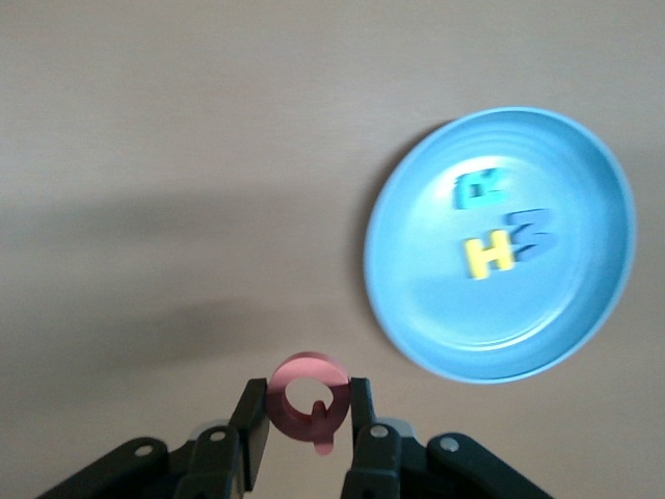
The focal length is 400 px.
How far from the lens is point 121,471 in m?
0.099

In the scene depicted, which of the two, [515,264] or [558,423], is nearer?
[515,264]

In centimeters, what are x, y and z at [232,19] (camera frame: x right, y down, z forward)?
(-6.6, -15.0, 25.8)

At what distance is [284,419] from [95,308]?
202 mm

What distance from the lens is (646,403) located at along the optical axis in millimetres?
350

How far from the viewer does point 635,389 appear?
0.346 meters

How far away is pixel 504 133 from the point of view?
28.0 cm

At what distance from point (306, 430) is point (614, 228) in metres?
0.278

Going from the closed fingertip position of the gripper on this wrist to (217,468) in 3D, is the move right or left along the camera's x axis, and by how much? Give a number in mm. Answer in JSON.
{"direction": "left", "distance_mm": 17}

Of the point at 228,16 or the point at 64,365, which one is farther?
the point at 64,365

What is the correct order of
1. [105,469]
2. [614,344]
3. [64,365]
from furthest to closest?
[614,344], [64,365], [105,469]

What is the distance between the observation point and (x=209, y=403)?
30.5 cm

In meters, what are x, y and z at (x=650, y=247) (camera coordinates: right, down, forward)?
(0.257, -0.003, 0.323)

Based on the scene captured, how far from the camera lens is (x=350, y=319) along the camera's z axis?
1.000 ft

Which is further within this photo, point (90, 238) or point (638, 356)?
point (638, 356)

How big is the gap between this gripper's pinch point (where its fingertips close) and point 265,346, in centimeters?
14.4

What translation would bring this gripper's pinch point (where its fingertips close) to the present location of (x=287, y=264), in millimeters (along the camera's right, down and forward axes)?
(-24, -50, 128)

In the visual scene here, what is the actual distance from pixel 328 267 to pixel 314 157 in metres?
0.079

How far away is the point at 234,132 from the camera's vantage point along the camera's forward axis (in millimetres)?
271

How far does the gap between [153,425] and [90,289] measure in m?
0.113

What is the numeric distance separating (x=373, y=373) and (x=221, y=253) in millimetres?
149

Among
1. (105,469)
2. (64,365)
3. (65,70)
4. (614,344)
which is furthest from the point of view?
(614,344)

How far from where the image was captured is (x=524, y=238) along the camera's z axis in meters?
0.300

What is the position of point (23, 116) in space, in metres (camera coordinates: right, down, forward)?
(-0.199, -0.086, 0.255)

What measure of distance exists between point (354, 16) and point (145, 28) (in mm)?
135

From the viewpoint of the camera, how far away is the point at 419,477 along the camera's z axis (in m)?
0.104

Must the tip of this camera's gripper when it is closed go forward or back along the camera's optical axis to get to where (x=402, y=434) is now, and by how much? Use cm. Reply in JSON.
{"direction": "back", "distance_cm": 3.1}
